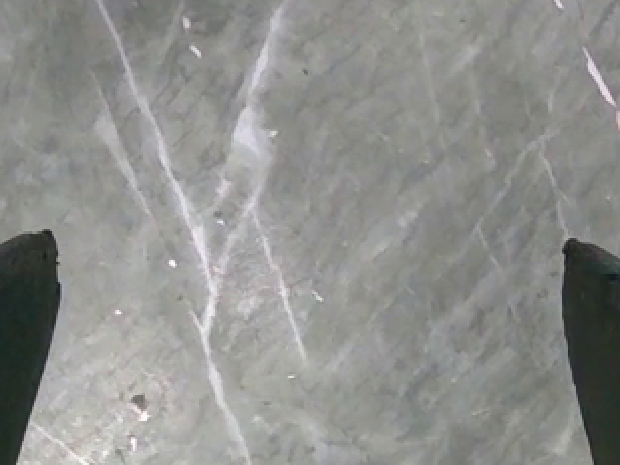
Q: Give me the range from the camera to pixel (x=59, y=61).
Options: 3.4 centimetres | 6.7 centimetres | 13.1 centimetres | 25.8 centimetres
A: 25.8 centimetres
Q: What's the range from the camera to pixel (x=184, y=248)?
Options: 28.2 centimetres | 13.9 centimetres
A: 28.2 centimetres
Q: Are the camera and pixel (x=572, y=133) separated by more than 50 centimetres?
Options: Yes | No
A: No
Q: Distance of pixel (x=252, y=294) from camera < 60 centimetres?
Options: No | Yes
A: Yes
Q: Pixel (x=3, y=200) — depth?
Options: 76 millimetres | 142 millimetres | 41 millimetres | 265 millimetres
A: 265 millimetres
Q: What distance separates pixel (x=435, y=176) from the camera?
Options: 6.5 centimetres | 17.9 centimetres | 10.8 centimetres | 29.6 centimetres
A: 29.6 centimetres
